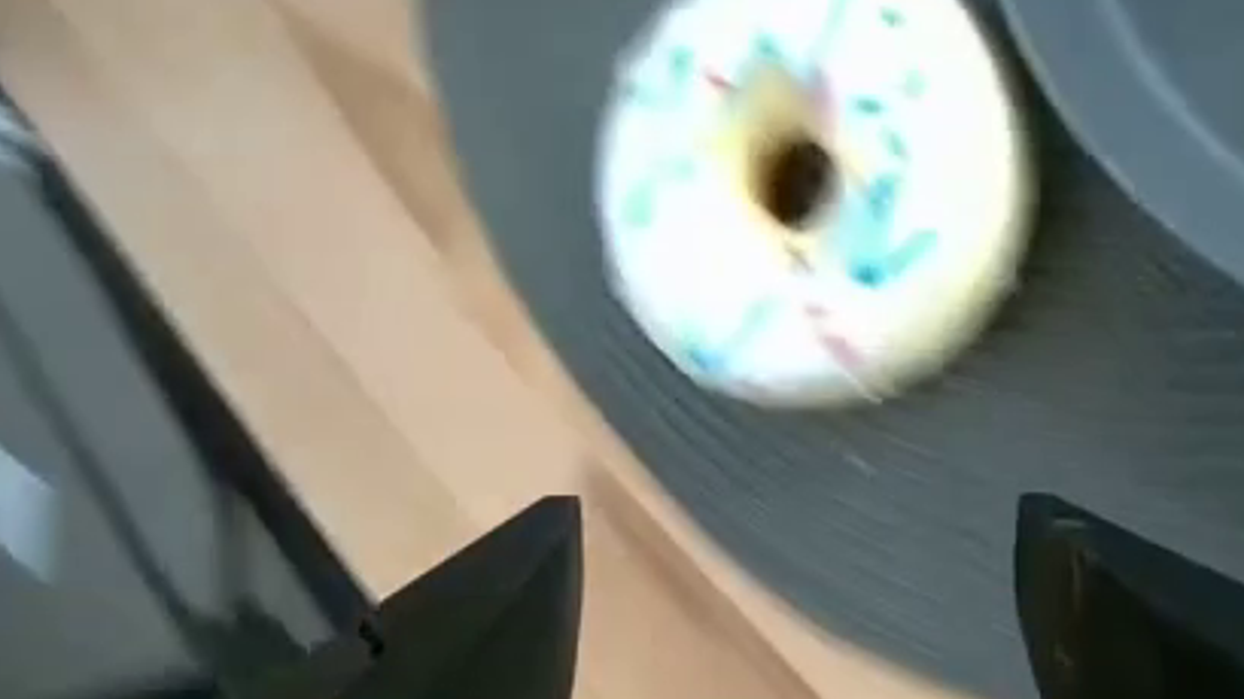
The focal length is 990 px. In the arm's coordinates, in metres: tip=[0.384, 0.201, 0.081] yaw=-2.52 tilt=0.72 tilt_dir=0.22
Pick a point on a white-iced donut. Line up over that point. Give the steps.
White-iced donut: at (816, 180)
Going straight down, the gripper lands at: (1080, 432)
Offset right in the picture ≈ -0.039 m
Offset up in the picture ≈ 0.045 m
Picture right, in the arm's axes = (cos(yaw), sin(yaw)) = (cos(-2.52), sin(-2.52)) = (-0.813, -0.582)
Picture up, in the arm's axes = (-sin(yaw), cos(yaw)) = (0.582, -0.813)
Move = offset right × picture right + offset up × picture up = -0.039 × (-0.813, -0.582) + 0.045 × (0.582, -0.813) = (0.058, -0.014) m
Target = tip + move = (0.384, 0.201) + (0.058, -0.014) = (0.442, 0.187) m
Distance to move = √(0.058² + (-0.014)²) = 0.060 m
Lined up before moving (within 0.02 m)? 0.060 ≥ 0.02, so no
